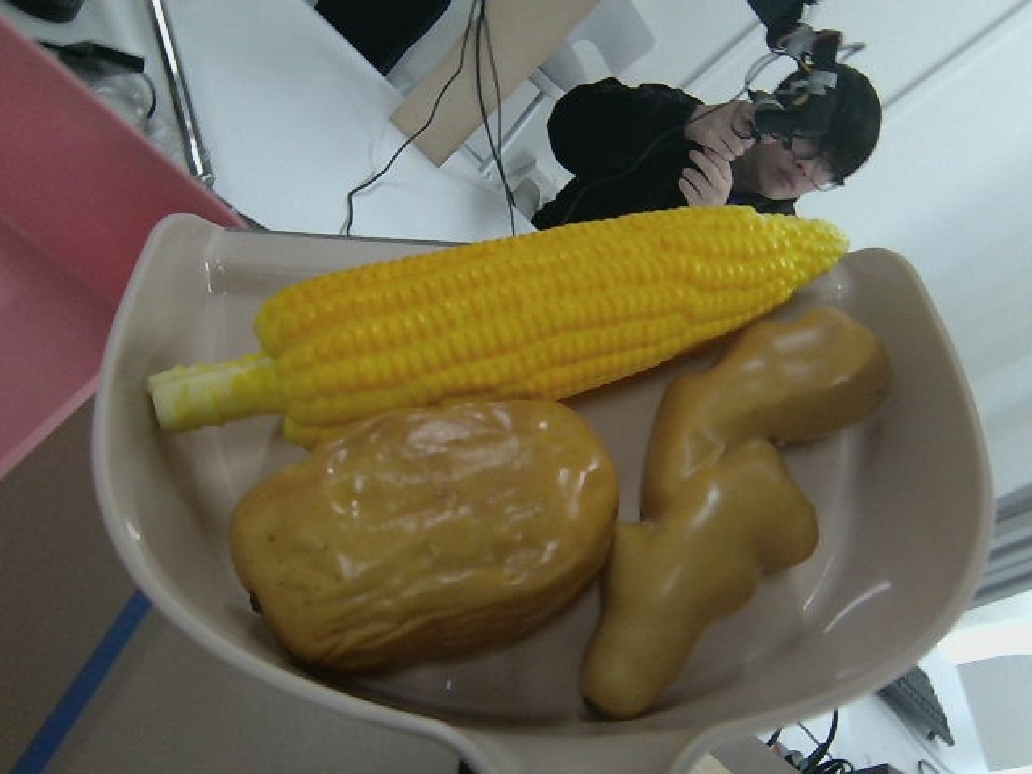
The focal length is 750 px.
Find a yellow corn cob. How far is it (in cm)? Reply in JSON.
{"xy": [565, 310], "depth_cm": 17.9}
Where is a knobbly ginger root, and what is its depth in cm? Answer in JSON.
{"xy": [729, 520], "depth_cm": 17.6}
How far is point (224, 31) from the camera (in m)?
0.810
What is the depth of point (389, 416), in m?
0.163
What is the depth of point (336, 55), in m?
0.965
